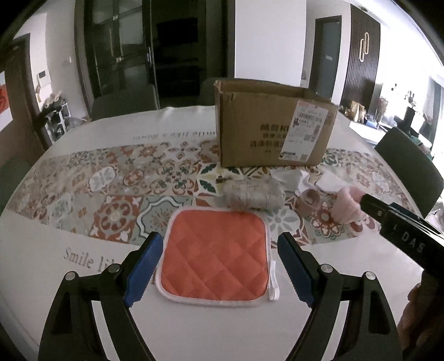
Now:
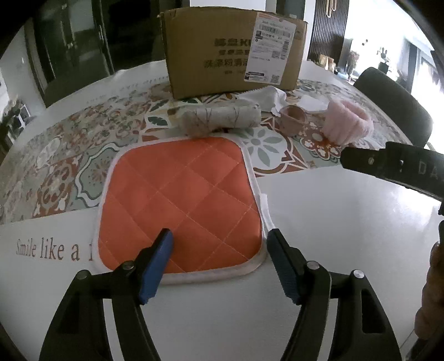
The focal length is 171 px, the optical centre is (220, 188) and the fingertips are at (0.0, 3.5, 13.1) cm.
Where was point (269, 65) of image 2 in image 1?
[300, 147]
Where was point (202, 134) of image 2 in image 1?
[241, 210]
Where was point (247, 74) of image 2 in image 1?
[281, 154]
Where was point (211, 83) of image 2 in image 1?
[253, 158]
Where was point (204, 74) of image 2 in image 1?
[248, 151]
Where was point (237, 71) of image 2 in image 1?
[274, 151]
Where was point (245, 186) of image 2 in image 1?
[263, 253]
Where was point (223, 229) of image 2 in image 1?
[245, 278]
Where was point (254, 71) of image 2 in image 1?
[288, 151]
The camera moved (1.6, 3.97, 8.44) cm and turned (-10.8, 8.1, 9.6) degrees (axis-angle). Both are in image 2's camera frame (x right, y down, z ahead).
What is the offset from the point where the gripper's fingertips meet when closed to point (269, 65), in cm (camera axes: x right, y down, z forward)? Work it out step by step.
Match in image 1: (300, 147)
Lens distortion: too large to triangulate
Depth by eye ≈ 22.2 cm
Right of the camera ≈ 8.2 cm
Down from the camera ≈ -20.5 cm
From the fingertips = (right, down, depth) - fingertips = (8.2, -20.5, 22.2) - (0.0, 3.5, 13.1) = (8.2, -24.0, 9.1) cm
Between the fingers? no
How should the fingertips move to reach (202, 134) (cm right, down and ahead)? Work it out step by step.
Match in image 1: (241, 210)
Lens distortion: small
Corrected for the turn = (241, 210) rotated by (10.8, -8.1, -9.6) degrees = (217, 176)
Shift in y = 176 - 134 = 42 px
Pixels from centre = 176 - 188 = -12 px
Depth = (focal length * move down - pixels from centre * move ahead) / shift = (171 * 3.97 - (-12) * 8.44) / 42 = (678.87 - (-101.28)) / 42 = 780.15 / 42 = 18.6 cm
Right of the camera ≈ -1.9 cm
Down from the camera ≈ -6.2 cm
From the fingertips = (right, down, depth) - fingertips = (-1.9, -6.2, 18.6) - (0.0, 3.5, 13.1) = (-1.9, -9.7, 5.5) cm
Between the fingers? no
